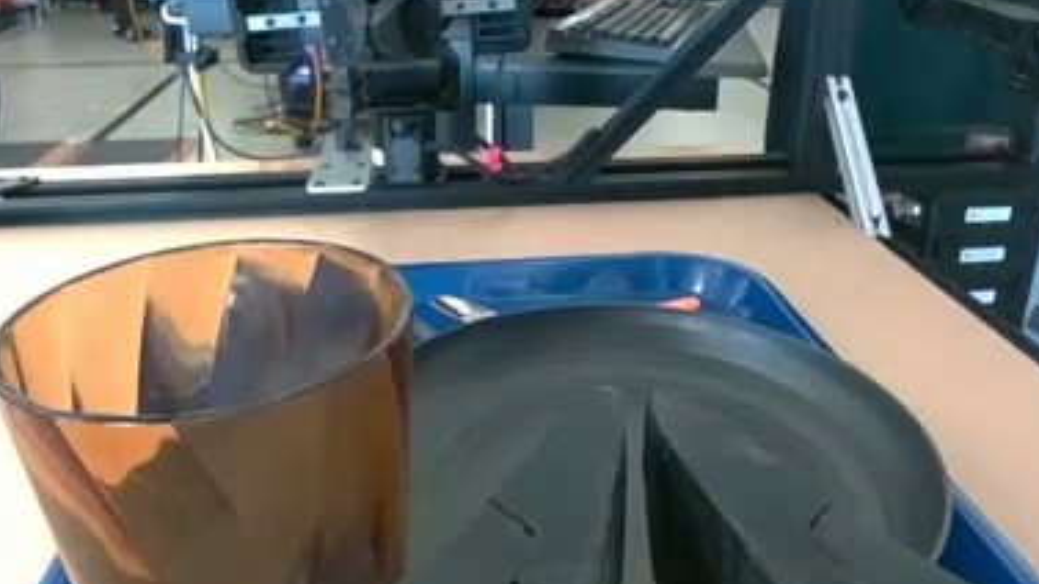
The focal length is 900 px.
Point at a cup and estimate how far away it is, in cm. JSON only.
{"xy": [199, 373], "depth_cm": 24.3}
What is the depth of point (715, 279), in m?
0.62
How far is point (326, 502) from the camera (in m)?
0.20
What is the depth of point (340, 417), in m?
0.20
